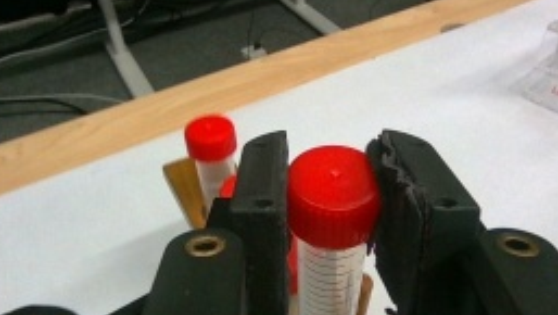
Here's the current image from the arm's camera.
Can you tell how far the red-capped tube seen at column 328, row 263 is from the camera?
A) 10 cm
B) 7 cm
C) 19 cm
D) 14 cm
A
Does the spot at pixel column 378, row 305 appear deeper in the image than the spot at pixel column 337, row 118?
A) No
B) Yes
A
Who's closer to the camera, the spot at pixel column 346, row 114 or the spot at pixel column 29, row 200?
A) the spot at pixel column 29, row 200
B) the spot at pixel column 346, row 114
A
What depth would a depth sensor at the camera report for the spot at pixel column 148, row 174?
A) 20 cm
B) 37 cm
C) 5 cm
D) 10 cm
B
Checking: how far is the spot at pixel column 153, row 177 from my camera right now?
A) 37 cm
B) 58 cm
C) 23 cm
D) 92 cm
A
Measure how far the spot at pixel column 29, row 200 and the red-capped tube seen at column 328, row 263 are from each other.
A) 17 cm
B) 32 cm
B
